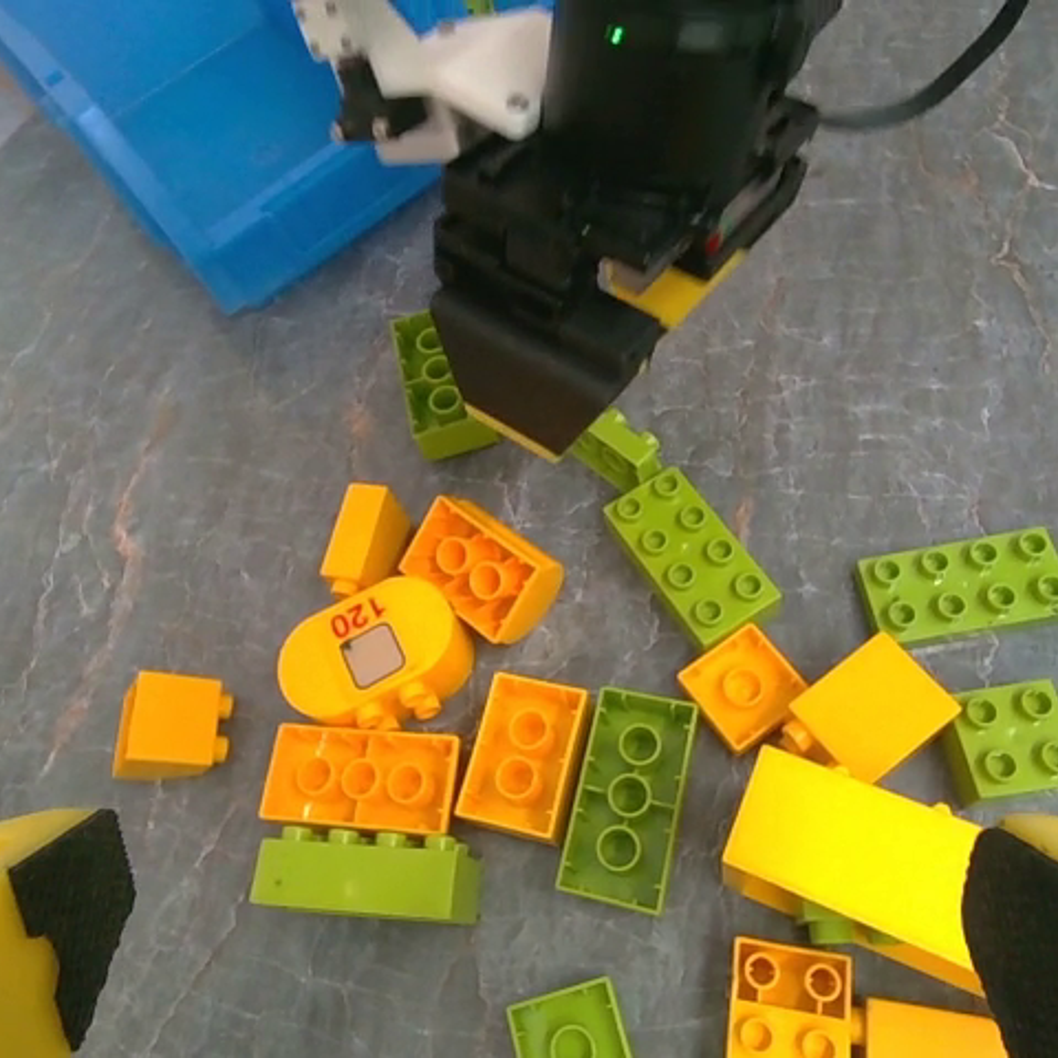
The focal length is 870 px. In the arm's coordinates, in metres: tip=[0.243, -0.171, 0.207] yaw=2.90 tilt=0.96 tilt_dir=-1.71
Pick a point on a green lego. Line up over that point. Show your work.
Green lego: at (682, 545)
Where the gripper would land: (653, 950)
Error right in the image: about 0.020 m
Error up in the image: about 0.127 m
Image right, in the arm's axes = (cos(yaw), sin(yaw)) = (cos(2.90), sin(2.90)) = (-0.971, 0.239)
Image up, in the arm's axes = (-sin(yaw), cos(yaw)) = (-0.239, -0.971)
Move = error right * image right + error up * image up = 0.020 * (-0.971, 0.239) + 0.127 * (-0.239, -0.971) = (-0.050, -0.119) m
Goal = tip + move = (0.243, -0.171) + (-0.050, -0.119) = (0.193, -0.290) m
Distance to move = sqrt((-0.050)^2 + (-0.119)^2) = 0.129 m
Lined up before moving (within 0.02 m)? 0.129 >= 0.02, so no
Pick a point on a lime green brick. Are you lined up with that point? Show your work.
Lime green brick: at (446, 430)
Where the gripper would land: (653, 950)
Error right in the image: about -0.067 m
Error up in the image: about 0.185 m
Image right, in the arm's axes = (cos(yaw), sin(yaw)) = (cos(2.90), sin(2.90)) = (-0.971, 0.239)
Image up, in the arm's axes = (-sin(yaw), cos(yaw)) = (-0.239, -0.971)
Move = error right * image right + error up * image up = -0.067 * (-0.971, 0.239) + 0.185 * (-0.239, -0.971) = (0.021, -0.196) m
Goal = tip + move = (0.243, -0.171) + (0.021, -0.196) = (0.264, -0.367) m
Distance to move = sqrt(0.021^2 + (-0.196)^2) = 0.197 m
Lined up (within 0.02 m)? 0.197 >= 0.02, so no
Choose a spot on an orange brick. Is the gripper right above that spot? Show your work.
Orange brick: at (530, 743)
Where the gripper would land: (653, 950)
Error right in the image: about -0.036 m
Error up in the image: about 0.061 m
Image right, in the arm's axes = (cos(yaw), sin(yaw)) = (cos(2.90), sin(2.90)) = (-0.971, 0.239)
Image up, in the arm's axes = (-sin(yaw), cos(yaw)) = (-0.239, -0.971)
Move = error right * image right + error up * image up = -0.036 * (-0.971, 0.239) + 0.061 * (-0.239, -0.971) = (0.020, -0.068) m
Goal = tip + move = (0.243, -0.171) + (0.020, -0.068) = (0.263, -0.239) m
Distance to move = sqrt(0.020^2 + (-0.068)^2) = 0.071 m
Lined up (within 0.02 m)? 0.071 >= 0.02, so no
